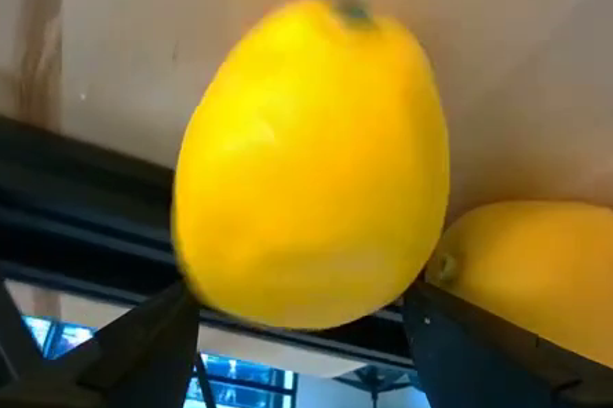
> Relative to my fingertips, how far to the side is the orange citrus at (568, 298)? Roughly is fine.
Right 6 centimeters
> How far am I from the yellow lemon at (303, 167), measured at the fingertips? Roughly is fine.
5 centimeters
